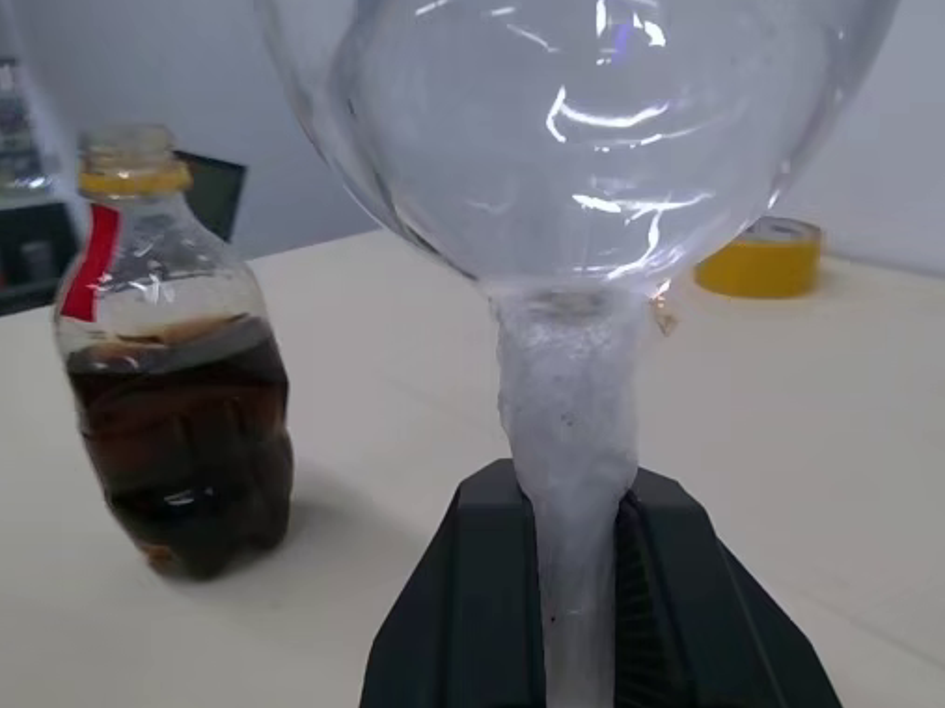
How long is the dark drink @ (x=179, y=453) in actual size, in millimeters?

166 millimeters

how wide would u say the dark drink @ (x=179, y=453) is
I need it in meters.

0.07 meters

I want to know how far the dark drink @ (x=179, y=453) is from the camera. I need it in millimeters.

262 millimeters

